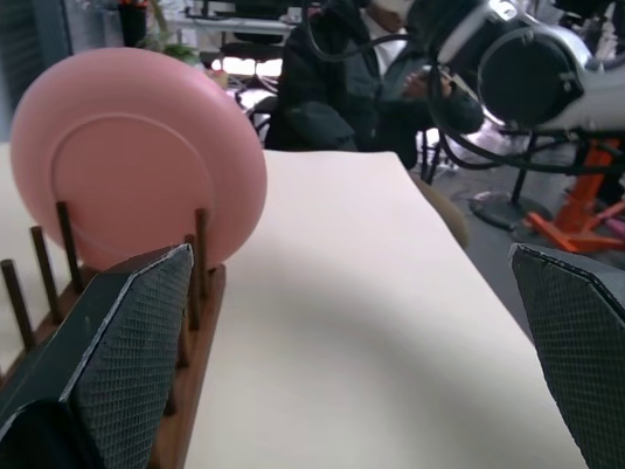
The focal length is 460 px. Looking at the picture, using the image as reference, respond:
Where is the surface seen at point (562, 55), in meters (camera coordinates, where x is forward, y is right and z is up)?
(0.298, 0.165, 0.118)

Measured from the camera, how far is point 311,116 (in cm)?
102.3

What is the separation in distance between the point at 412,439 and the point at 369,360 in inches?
2.71

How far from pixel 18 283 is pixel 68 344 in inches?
10.42

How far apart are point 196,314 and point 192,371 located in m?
0.049

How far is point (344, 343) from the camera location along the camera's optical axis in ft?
1.184

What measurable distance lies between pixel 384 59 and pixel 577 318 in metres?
1.137

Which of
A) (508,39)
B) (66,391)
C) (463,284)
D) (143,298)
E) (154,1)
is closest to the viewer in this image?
(66,391)

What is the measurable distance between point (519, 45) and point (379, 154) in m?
0.460

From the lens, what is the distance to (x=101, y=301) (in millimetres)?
69

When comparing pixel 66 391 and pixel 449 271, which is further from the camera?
pixel 449 271

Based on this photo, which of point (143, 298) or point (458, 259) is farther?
point (458, 259)

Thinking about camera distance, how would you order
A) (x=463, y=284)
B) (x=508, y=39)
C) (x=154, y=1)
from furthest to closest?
(x=154, y=1), (x=463, y=284), (x=508, y=39)

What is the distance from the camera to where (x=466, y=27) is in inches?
12.62

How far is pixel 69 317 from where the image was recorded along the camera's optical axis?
0.220 feet

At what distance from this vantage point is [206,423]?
0.951 ft

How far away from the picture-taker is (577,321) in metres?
0.078

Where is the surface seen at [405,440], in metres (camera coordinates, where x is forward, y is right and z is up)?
(0.290, 0.059, -0.129)

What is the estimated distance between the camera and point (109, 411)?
64 millimetres

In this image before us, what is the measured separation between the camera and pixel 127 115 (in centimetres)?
30.6

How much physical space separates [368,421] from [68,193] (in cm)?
26.6

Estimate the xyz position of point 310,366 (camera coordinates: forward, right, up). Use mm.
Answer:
(338, -1, -97)
